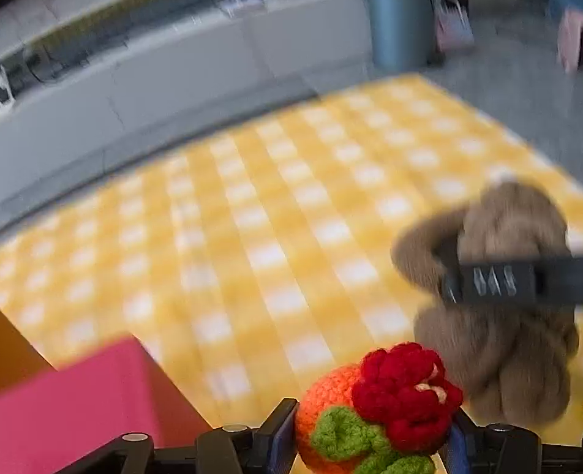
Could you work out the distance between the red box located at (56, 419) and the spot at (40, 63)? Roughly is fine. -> 176 cm
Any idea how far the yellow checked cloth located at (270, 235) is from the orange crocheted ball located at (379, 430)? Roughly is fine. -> 31 cm
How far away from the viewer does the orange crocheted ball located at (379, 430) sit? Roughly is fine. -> 11 cm
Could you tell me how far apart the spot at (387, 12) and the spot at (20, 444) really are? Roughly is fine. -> 157 cm
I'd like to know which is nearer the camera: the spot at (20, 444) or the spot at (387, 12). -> the spot at (20, 444)
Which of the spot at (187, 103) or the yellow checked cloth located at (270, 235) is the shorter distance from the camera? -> the yellow checked cloth located at (270, 235)
